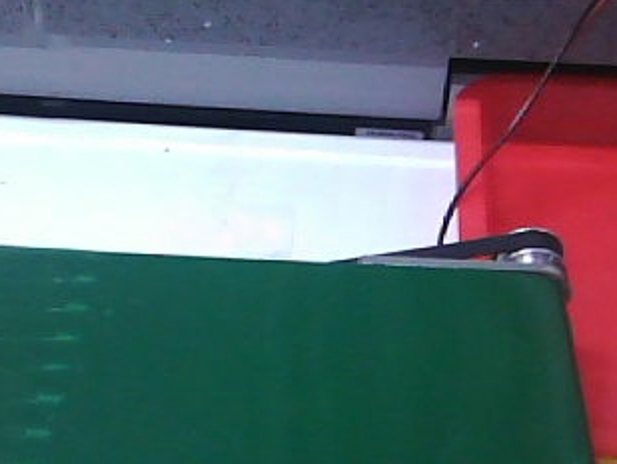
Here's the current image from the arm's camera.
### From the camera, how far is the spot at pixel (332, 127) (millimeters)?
Estimated at 578 mm.

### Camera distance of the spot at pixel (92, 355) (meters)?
About 0.341 m from the camera.

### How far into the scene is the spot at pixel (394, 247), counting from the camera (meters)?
Its depth is about 0.498 m.

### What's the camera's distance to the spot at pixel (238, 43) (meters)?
That's 0.528 m.

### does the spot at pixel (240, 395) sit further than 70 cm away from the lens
No.

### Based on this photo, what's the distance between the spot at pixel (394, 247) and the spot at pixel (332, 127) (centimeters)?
They're about 10.9 cm apart.

